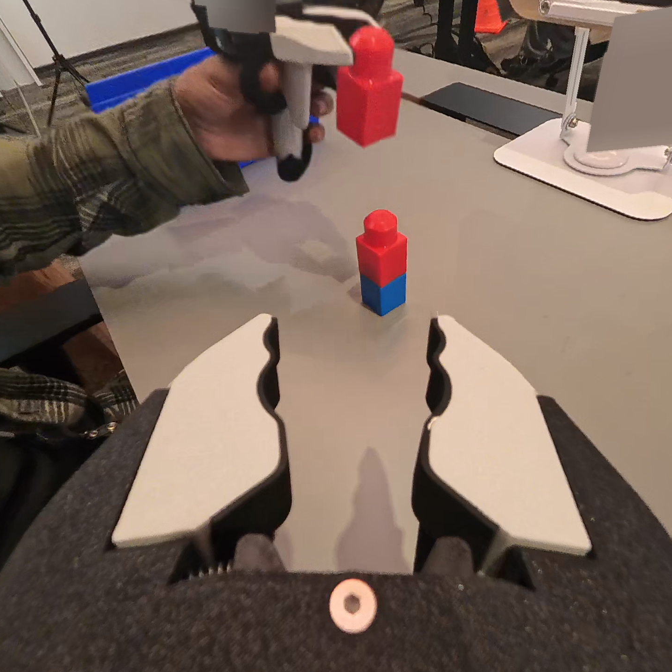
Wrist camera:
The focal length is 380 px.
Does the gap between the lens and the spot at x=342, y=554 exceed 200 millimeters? yep
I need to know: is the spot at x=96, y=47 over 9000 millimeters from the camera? nope
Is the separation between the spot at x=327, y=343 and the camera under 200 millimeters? nope
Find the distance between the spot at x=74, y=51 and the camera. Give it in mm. approx. 3929 millimeters
